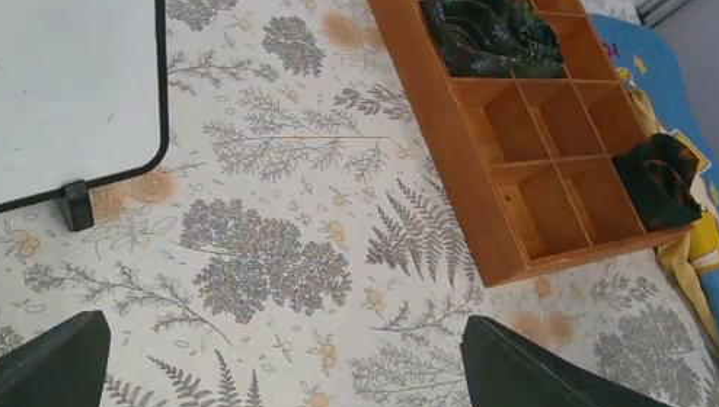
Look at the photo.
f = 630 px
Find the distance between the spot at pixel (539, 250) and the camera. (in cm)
58.1 centimeters
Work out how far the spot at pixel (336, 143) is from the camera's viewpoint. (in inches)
20.1 inches
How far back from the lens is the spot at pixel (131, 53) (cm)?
33.2 centimeters
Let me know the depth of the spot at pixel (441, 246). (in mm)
524 millimeters
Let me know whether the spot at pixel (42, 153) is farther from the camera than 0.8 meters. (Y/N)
N
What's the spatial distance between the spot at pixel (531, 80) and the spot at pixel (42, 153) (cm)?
44.6 centimeters
